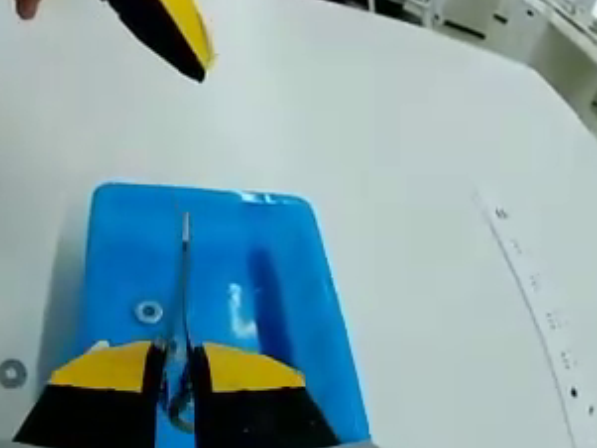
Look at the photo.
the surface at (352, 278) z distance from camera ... 29.4 cm
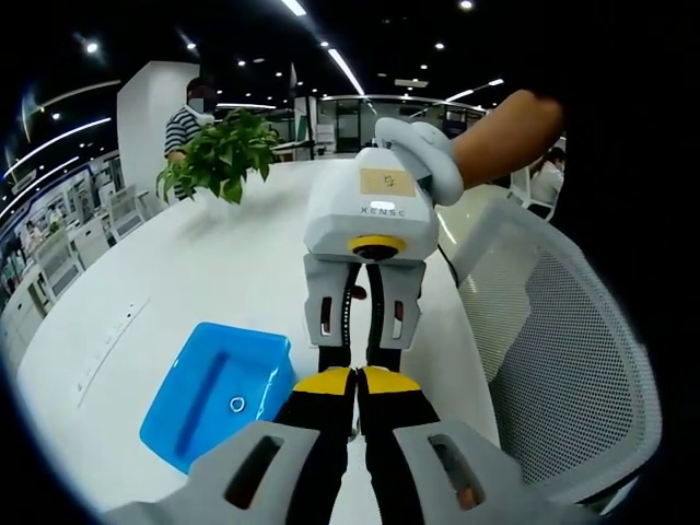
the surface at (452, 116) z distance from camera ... 469.5 cm
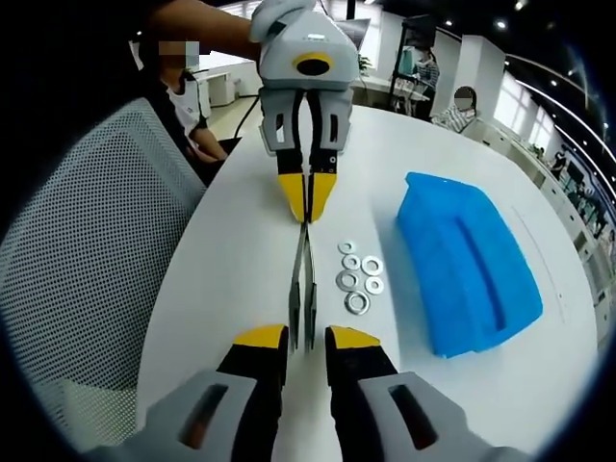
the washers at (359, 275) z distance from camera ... 16.0 cm
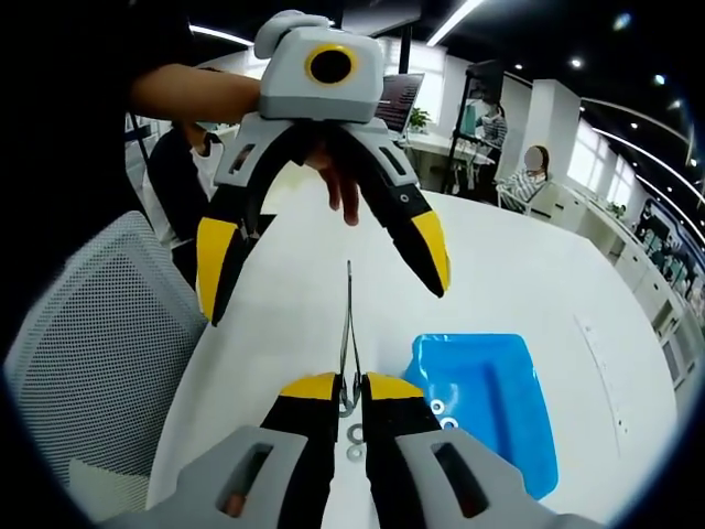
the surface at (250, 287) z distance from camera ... 28.0 cm
